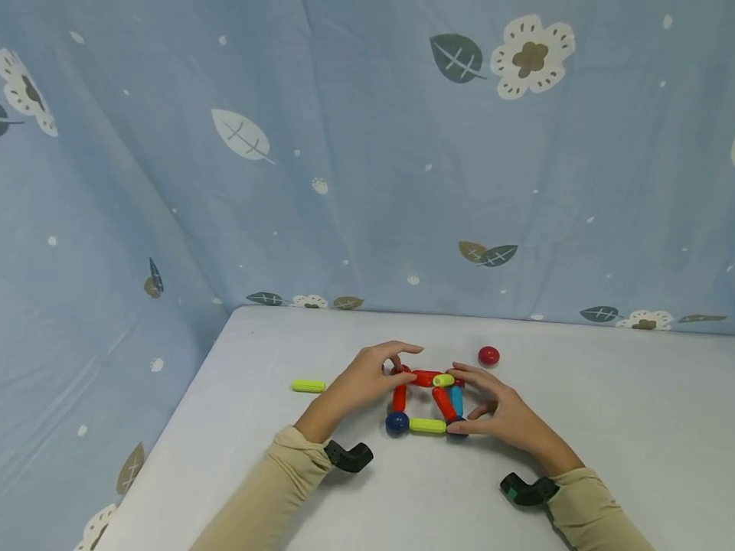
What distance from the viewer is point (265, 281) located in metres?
0.673

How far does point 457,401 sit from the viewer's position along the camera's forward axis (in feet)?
1.712

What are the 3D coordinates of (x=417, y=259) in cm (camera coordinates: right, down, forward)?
(8.0, -2.9, 56.8)

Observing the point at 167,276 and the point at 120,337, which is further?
the point at 167,276

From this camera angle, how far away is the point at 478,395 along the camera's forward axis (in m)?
0.552

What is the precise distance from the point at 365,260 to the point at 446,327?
0.717 feet

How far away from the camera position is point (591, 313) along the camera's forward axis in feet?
2.082

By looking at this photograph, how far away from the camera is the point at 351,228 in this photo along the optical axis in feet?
1.766

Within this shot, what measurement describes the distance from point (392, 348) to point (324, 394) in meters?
0.114

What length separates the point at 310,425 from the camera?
42.6 centimetres

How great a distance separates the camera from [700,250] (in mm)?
498

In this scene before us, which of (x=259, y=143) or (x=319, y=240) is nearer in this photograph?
(x=259, y=143)

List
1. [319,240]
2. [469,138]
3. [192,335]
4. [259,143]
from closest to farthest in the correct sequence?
[469,138] → [259,143] → [319,240] → [192,335]

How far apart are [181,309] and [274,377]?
0.675ft

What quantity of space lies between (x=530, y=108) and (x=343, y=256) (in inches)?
13.56

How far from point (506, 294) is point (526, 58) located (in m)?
0.390

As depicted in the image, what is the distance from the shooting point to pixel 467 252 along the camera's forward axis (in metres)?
0.538

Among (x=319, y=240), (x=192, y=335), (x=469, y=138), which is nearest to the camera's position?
(x=469, y=138)

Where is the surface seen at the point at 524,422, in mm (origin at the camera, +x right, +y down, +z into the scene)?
(203, 210, 451)

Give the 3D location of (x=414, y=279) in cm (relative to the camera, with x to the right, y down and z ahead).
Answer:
(8.1, 0.8, 61.0)

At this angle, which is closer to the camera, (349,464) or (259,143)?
(349,464)

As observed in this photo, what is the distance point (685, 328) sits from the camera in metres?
0.626

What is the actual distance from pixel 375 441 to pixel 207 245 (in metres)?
0.444
